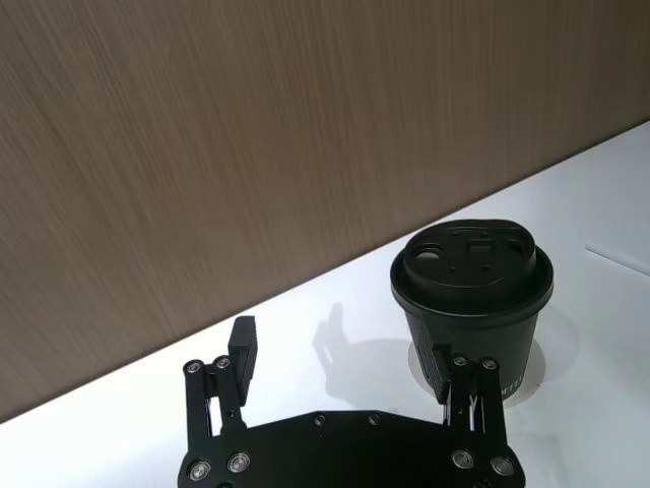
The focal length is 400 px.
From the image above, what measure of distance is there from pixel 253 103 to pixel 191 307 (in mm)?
198

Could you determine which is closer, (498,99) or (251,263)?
(251,263)

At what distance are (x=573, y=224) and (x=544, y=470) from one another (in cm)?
27.8

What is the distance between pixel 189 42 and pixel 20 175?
152 mm

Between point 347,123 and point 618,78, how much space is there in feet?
1.315

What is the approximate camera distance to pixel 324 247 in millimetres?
426

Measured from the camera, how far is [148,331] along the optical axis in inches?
14.83

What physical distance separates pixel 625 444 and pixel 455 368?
0.514 ft

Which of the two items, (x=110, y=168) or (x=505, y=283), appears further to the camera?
(x=110, y=168)

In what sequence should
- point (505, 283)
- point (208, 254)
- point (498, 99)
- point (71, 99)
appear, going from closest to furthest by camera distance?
point (505, 283) → point (71, 99) → point (208, 254) → point (498, 99)

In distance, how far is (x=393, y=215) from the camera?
0.448 m

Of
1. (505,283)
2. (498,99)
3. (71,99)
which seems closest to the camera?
(505,283)

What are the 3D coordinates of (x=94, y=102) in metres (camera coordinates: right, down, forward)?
(-0.163, -0.104, 0.280)

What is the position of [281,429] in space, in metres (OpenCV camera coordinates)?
(-0.011, 0.047, 0.103)

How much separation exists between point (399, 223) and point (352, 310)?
13.5 centimetres

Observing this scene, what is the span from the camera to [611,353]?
265mm

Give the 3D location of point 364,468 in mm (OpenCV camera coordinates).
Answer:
(9, 52, 94)

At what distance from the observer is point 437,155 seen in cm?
43.7

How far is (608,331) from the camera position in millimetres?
280

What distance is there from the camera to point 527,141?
1.615 feet

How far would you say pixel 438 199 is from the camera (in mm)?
469

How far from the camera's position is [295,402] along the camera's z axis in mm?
296
